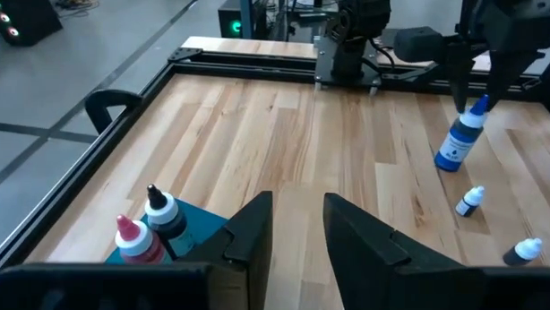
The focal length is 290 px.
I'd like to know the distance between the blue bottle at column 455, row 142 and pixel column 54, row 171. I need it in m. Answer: Close to 1.904 metres.
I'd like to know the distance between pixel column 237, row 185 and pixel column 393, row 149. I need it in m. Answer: Close to 0.248 metres.
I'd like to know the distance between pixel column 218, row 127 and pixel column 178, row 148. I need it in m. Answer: Close to 0.075 metres.
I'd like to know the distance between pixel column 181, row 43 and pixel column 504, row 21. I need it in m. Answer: Close to 2.870 metres.
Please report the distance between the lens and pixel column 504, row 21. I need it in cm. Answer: About 27.2 centimetres.
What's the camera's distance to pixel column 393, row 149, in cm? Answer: 45.2 centimetres.
